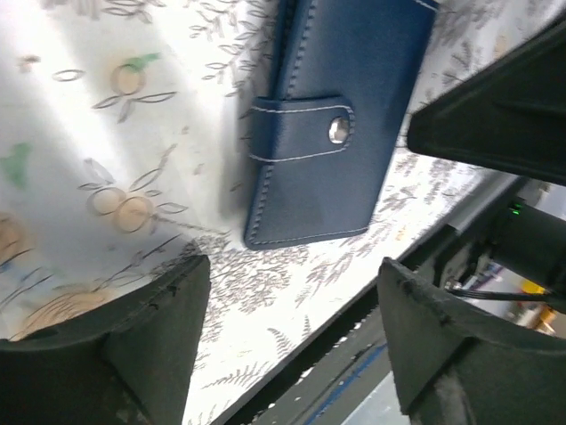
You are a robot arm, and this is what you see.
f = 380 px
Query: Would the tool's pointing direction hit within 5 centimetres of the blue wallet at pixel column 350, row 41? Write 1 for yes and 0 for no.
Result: 0
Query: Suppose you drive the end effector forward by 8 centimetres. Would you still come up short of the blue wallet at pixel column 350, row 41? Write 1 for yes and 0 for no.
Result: 0
